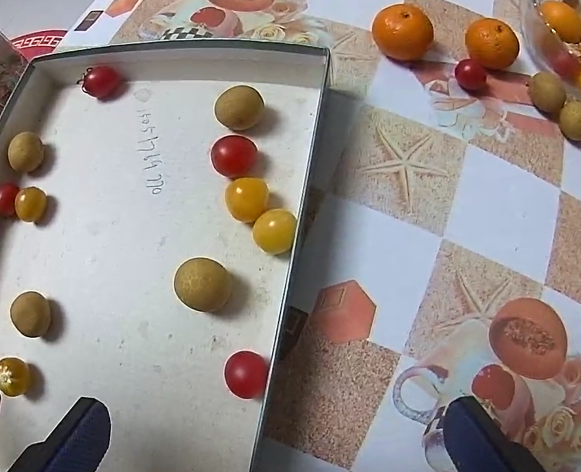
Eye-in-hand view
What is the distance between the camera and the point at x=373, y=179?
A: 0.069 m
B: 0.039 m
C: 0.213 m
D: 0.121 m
C
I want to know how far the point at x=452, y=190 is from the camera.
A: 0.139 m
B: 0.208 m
B
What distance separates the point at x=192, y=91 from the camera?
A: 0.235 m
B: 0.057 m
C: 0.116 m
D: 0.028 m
A
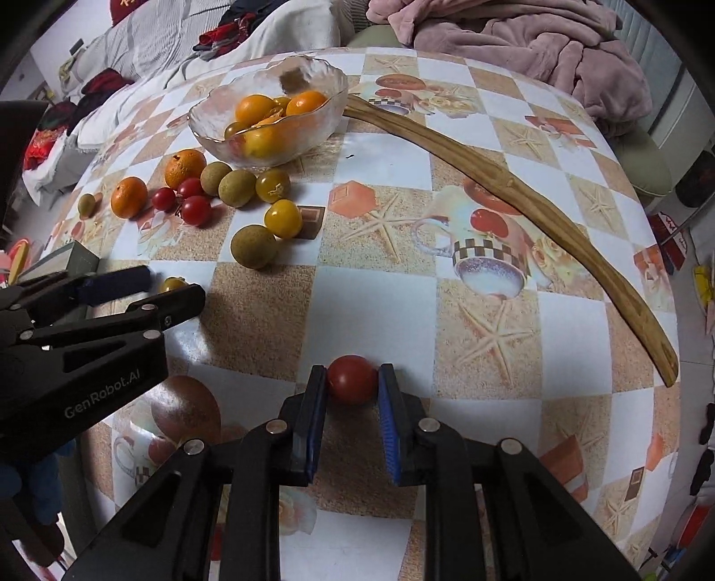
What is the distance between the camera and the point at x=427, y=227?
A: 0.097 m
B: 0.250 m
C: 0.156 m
C
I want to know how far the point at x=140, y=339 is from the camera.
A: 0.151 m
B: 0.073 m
B
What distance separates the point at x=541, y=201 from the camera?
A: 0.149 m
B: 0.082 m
A
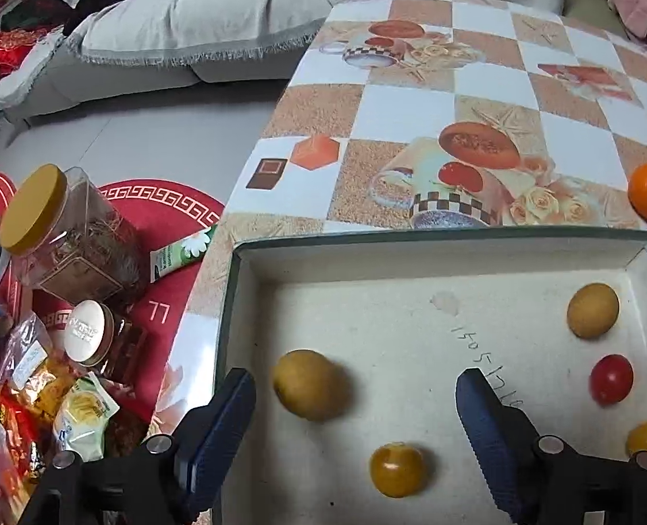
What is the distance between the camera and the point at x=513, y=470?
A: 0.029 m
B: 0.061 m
B
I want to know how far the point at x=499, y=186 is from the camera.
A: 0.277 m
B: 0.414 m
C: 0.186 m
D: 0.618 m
C
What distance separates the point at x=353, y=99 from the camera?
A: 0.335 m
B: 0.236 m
B
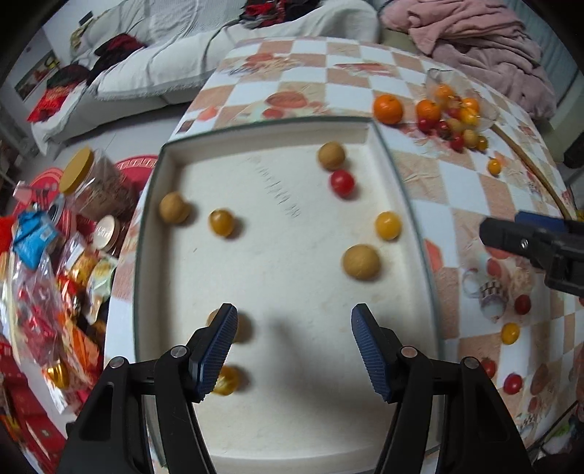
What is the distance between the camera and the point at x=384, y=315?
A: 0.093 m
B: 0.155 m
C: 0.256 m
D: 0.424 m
B
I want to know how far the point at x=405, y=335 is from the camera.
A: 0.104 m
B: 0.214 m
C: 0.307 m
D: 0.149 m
D
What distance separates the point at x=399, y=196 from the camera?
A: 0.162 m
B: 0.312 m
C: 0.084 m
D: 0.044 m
A
